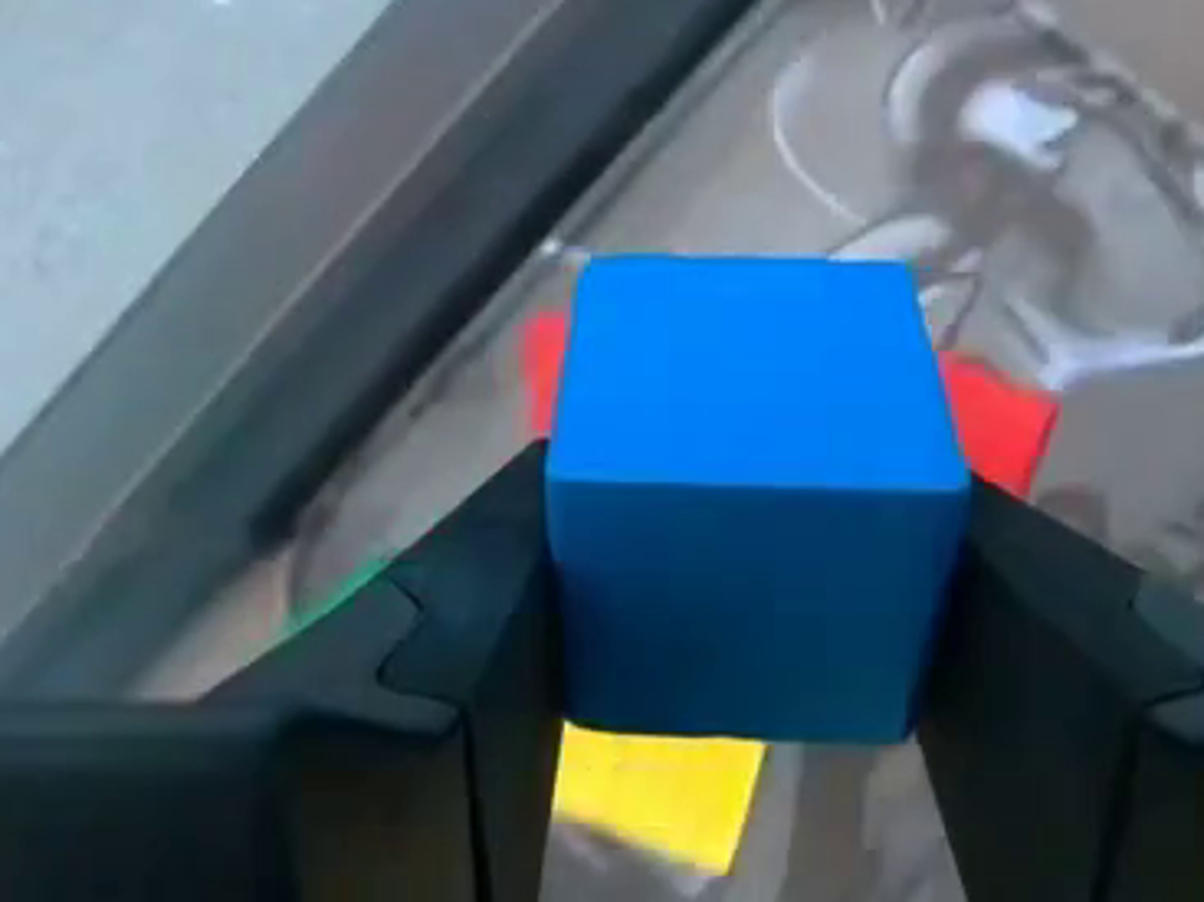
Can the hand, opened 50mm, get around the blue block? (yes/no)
yes
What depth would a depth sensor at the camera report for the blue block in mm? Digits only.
77
